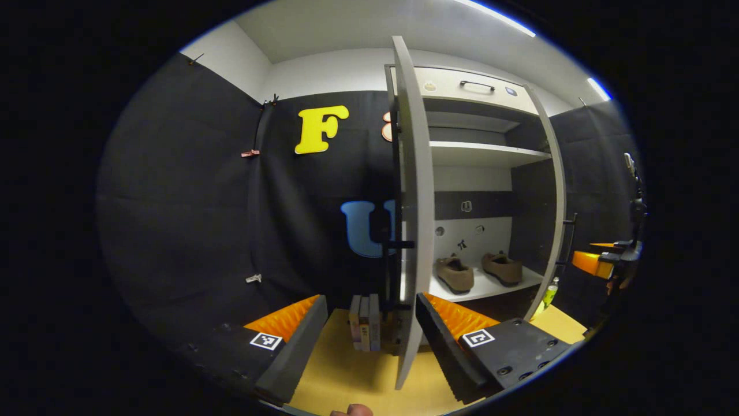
Relative to pixel (223, 185), pixel (321, 179) is further back by 297 millimeters.
Between pixel (331, 294) and pixel (470, 118), the one that lies farther from the camera is pixel (331, 294).
The camera's distance to pixel (336, 179) comes out to 954 millimeters.
Seen from the camera, of pixel (227, 116) and pixel (312, 311) the further one is pixel (227, 116).
Straight-line distance, pixel (223, 185) to pixel (312, 311): 865 millimeters.
